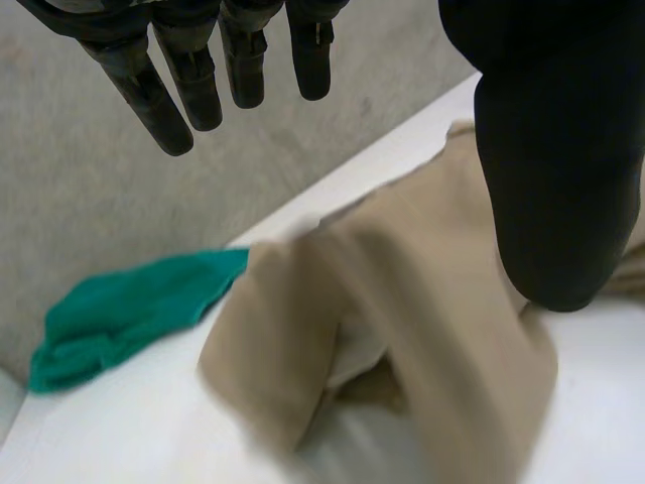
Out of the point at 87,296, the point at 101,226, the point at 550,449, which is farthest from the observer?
the point at 101,226

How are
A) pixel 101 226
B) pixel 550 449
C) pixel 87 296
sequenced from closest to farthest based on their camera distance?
1. pixel 550 449
2. pixel 87 296
3. pixel 101 226

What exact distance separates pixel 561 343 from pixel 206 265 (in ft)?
1.436

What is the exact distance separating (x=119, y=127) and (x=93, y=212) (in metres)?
0.141

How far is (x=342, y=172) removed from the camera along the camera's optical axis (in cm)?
74.2

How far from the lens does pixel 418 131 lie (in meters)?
0.712

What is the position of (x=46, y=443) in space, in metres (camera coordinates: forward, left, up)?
(0.435, 0.306, -0.219)

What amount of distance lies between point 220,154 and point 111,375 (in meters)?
0.387

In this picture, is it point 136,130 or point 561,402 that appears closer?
point 561,402

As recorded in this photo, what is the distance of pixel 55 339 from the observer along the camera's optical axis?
1.691 ft

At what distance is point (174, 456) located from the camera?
0.314 meters

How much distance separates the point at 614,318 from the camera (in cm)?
21.9

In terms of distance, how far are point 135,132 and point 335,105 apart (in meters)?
0.358

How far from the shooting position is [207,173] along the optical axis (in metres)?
0.688

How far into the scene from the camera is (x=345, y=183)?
0.686m

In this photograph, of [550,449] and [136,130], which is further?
[136,130]

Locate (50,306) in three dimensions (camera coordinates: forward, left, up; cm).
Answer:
(63.5, 44.1, -9.8)

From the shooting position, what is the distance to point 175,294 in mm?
519

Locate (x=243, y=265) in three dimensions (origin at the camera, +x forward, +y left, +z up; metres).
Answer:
(0.545, 0.110, -0.028)

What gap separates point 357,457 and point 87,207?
1.922 ft

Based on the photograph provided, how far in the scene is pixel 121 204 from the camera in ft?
2.114

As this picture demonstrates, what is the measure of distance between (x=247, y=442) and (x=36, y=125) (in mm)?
563

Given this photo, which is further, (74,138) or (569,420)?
(74,138)
